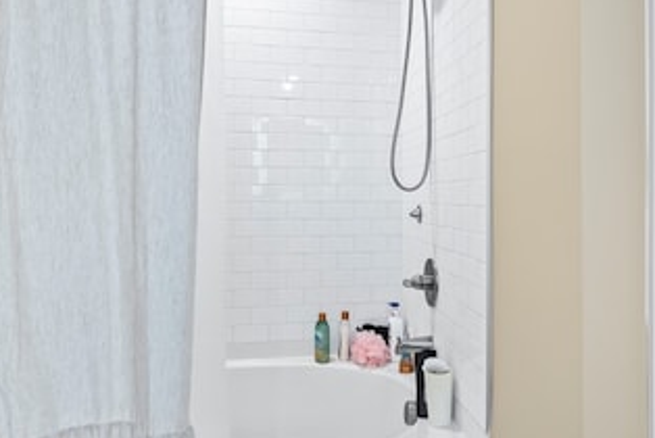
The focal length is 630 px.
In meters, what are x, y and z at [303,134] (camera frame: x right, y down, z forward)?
(-0.10, -0.37, 2.80)

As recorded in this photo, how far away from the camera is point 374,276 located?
2849 millimetres

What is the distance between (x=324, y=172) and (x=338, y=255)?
1.23 feet

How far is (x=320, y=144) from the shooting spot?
2.81m

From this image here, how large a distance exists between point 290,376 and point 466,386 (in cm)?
94

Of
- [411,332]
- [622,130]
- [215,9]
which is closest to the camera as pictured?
[622,130]

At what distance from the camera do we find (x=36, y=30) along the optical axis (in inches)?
59.3

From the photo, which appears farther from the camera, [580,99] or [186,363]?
[186,363]

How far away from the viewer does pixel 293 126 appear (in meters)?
2.79

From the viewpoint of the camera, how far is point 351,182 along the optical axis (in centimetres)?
284

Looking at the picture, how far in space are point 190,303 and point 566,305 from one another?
870mm

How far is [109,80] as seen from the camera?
5.06ft

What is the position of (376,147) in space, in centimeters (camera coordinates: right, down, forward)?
(23, -33, 284)

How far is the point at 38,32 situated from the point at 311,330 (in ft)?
5.55

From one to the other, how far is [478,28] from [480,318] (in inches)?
32.8

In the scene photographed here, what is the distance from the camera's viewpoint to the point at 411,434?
189 cm

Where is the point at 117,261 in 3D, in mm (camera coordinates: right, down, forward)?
(-488, 99, 1558)

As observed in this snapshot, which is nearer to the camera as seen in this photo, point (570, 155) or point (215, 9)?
point (570, 155)

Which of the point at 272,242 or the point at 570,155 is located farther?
the point at 272,242

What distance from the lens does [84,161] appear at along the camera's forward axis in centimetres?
154

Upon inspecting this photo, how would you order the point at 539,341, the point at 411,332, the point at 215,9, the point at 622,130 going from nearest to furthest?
1. the point at 622,130
2. the point at 539,341
3. the point at 215,9
4. the point at 411,332

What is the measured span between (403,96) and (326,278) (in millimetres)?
866

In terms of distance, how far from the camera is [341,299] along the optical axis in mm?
2830
